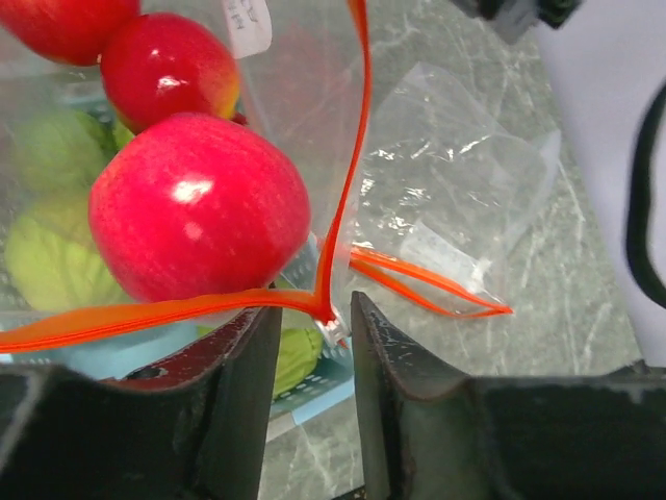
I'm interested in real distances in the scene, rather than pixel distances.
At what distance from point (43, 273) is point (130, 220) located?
0.473 feet

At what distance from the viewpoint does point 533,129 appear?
1.970 ft

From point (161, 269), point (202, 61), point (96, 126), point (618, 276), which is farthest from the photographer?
point (618, 276)

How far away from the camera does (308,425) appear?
369 mm

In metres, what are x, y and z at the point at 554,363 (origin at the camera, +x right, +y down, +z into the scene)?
(0.278, 0.138, 0.506)

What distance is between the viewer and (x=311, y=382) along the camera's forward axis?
33.1 cm

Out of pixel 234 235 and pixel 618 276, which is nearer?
pixel 234 235

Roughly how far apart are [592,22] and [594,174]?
0.231 metres

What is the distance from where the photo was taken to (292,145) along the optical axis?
427mm

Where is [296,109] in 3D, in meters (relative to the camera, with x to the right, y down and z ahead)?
(-0.038, -0.152, 0.434)

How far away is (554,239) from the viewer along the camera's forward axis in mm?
561

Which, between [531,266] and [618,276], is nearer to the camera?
[531,266]

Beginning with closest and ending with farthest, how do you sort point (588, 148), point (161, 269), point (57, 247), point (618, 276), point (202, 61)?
point (161, 269)
point (202, 61)
point (57, 247)
point (618, 276)
point (588, 148)

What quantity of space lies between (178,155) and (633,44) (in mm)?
696

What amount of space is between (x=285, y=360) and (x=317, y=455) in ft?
0.451

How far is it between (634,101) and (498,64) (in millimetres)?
200

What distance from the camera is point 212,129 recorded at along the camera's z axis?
16.7 centimetres

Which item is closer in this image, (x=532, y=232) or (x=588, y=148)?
(x=532, y=232)

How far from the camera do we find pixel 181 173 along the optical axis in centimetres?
15.3

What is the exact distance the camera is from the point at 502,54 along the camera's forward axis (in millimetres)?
614

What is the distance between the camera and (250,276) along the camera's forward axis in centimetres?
16.4

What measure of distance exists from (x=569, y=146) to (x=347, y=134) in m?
0.396

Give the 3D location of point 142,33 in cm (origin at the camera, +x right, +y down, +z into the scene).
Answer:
(-9.9, -11.4, 21.1)
